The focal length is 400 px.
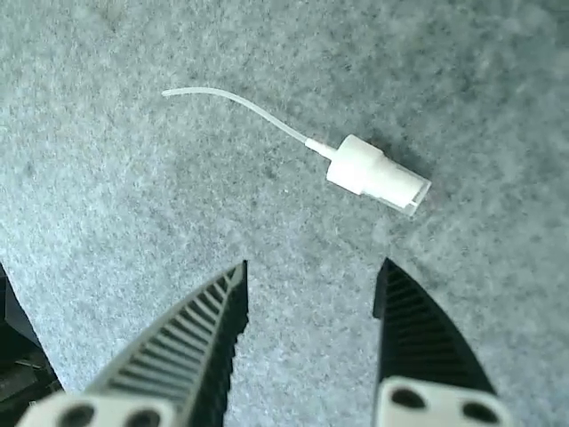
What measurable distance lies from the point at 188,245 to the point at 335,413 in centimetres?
12.6

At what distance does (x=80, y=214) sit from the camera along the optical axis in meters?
0.27

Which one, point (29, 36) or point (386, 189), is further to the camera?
point (29, 36)

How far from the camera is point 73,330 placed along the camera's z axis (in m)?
0.31

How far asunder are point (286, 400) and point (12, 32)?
28.8 cm

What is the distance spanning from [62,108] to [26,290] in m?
0.16

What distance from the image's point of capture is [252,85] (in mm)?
195

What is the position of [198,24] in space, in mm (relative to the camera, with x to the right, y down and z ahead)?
(-42, -95, 199)

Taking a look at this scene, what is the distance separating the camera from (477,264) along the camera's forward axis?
0.563 feet

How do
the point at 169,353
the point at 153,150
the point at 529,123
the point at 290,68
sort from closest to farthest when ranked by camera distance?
1. the point at 169,353
2. the point at 529,123
3. the point at 290,68
4. the point at 153,150

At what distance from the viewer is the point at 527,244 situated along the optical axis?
162 millimetres

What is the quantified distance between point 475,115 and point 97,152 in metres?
0.21

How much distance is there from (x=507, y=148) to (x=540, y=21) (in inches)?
1.78

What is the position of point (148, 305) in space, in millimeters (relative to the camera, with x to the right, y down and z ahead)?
(-89, 59, 266)

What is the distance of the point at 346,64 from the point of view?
0.570ft

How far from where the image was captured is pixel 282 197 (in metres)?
0.20

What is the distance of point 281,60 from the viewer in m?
0.19

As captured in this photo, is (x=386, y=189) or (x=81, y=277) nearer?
(x=386, y=189)

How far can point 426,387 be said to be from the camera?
75 millimetres

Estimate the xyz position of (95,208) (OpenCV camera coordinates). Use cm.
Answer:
(-12.3, -0.5, 26.4)

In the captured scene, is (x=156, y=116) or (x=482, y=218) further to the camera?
(x=156, y=116)

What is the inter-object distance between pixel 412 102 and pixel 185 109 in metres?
0.12

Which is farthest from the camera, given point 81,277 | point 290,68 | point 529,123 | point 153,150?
point 81,277
